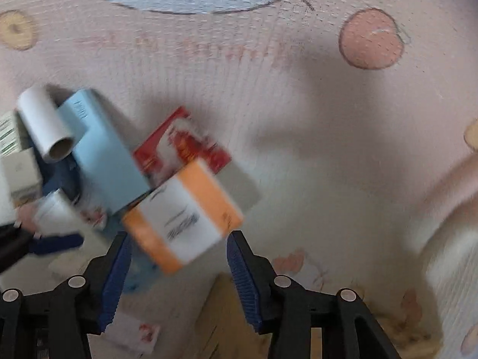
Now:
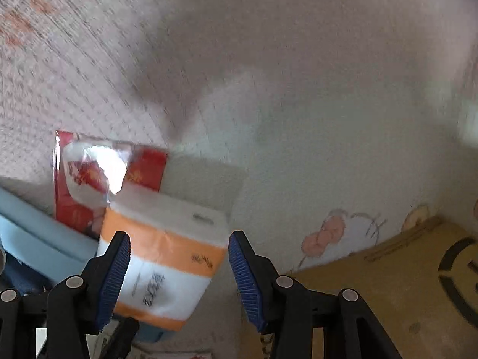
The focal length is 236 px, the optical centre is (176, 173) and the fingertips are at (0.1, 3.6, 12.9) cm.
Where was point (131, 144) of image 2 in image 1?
[216, 142]
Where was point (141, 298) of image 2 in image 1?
[170, 230]
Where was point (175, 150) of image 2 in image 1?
[236, 160]
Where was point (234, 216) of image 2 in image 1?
[245, 216]
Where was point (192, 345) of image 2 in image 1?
[149, 312]
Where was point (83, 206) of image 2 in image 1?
[159, 159]
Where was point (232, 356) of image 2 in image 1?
[175, 340]
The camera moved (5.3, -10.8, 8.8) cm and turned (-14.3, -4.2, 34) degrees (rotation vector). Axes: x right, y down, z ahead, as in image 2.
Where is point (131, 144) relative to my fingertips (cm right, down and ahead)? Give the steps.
Same point in image 1: (216, 142)
Lens distortion: small
Corrected for the turn = (216, 142) rotated by (14.3, 4.2, -34) degrees = (192, 57)
Shift in y = 57 - 144 = -87 px
Pixels from centre = 57 - 173 = -116 px
Depth = (focal length * move down - pixels from centre * move ahead) / shift = (236 * (-10.8) - (-116) * 8.8) / (-87) = (-2548.8 - (-1020.8)) / (-87) = -1528 / (-87) = 17.6 cm
Right of the camera = (x - centre x) * depth / focal length = (131 - 176) * 17.6 / 236 = -3.4 cm
Down from the camera = (y - centre y) * depth / focal length = (144 - 173) * 17.6 / 236 = -2.2 cm
Offset = (right, down, depth) - fingertips = (-3.4, -2.2, 17.6) - (0.1, 3.6, 12.9) = (-3.5, -5.8, 4.7) cm
Would the fingertips close on that exact spot? no
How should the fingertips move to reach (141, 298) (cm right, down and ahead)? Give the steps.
Same point in image 1: (170, 230)
Lens distortion: too large to triangulate
Estimated depth: about 15.4 cm
Right of the camera: about -2.6 cm
Down from the camera: about 9.1 cm
Offset = (right, down, depth) - fingertips = (-2.6, 9.1, 15.4) - (0.1, 3.6, 12.9) = (-2.7, 5.5, 2.5) cm
Would the fingertips close on that exact spot? no
